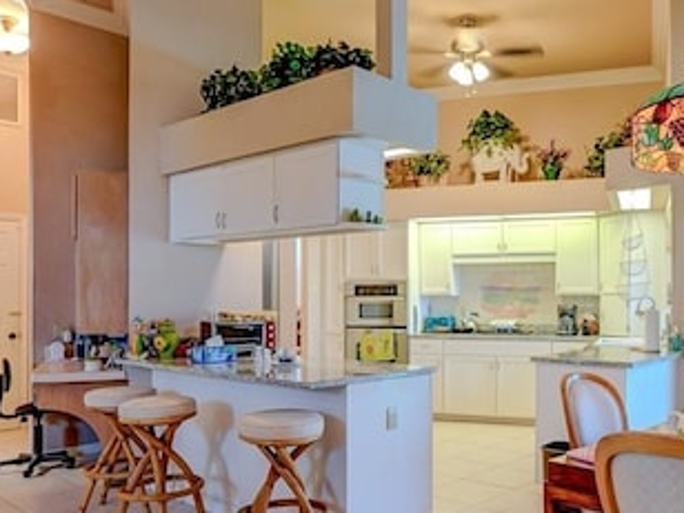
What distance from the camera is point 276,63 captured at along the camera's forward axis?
14.1ft

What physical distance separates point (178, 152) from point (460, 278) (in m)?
3.66

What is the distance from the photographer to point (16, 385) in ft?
23.9

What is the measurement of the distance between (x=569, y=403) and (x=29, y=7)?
17.3ft

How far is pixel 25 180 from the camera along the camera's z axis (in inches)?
292

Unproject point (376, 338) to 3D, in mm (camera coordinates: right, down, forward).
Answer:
(384, 845, 7010)

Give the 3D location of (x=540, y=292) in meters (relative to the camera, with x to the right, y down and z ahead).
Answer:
(2.17, 0.39, 7.18)

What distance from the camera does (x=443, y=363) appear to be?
6861mm

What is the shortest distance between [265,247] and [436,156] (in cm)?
259

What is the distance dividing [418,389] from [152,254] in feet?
7.49

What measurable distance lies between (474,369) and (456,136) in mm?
2609

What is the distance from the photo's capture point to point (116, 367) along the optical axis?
5377mm

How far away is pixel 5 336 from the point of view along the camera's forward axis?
7242mm

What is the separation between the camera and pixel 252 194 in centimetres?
444

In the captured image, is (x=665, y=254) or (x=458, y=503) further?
(x=665, y=254)

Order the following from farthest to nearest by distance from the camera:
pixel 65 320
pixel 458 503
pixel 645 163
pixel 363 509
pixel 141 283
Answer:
pixel 65 320
pixel 141 283
pixel 458 503
pixel 363 509
pixel 645 163

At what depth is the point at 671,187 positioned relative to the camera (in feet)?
15.0

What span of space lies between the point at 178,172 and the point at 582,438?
3.37 m

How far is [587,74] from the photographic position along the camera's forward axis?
6811 millimetres

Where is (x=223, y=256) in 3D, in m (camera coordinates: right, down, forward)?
(-0.82, 0.01, 5.30)

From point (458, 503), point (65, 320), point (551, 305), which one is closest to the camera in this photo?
point (458, 503)

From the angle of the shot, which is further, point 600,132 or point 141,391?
point 600,132

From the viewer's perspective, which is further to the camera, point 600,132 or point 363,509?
point 600,132
